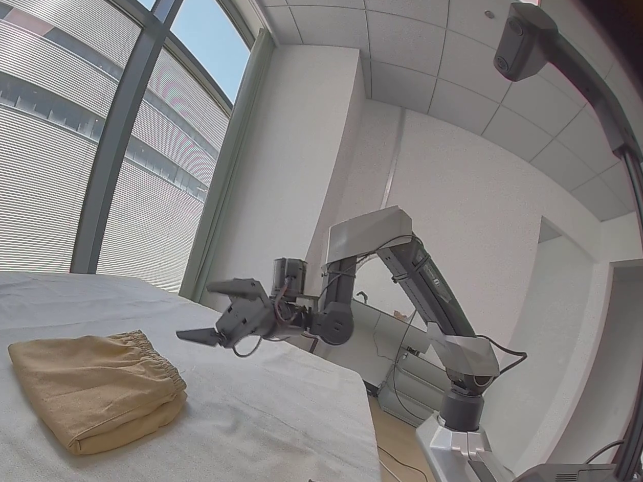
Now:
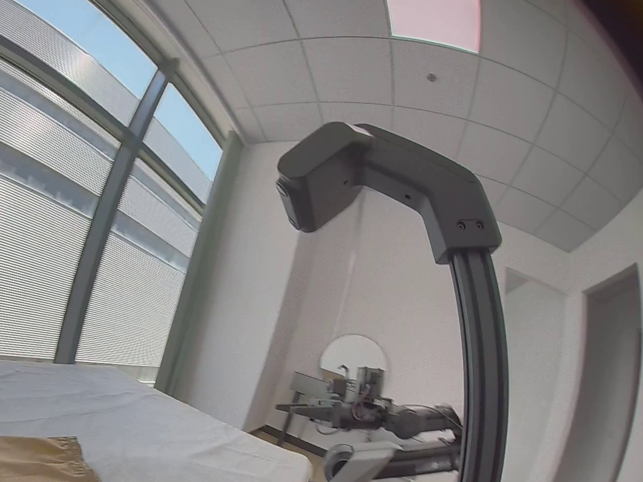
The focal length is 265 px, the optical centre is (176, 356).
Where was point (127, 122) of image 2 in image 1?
[149, 6]
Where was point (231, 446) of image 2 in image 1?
[291, 357]
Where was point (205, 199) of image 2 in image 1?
[233, 101]
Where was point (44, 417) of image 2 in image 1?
[82, 321]
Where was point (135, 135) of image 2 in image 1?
[160, 21]
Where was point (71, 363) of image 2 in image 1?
[92, 274]
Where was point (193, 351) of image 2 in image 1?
[219, 264]
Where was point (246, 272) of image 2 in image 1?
[280, 178]
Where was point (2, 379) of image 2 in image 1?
[19, 286]
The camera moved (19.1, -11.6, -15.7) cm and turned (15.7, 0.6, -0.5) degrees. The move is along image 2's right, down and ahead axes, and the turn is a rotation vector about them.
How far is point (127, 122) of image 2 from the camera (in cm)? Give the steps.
Same point in image 1: (149, 6)
Lens distortion: too large to triangulate
Depth ~ 149.0 cm
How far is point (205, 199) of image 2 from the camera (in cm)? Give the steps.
Same point in image 1: (233, 101)
Lens distortion: too large to triangulate
Depth ~ 241.9 cm
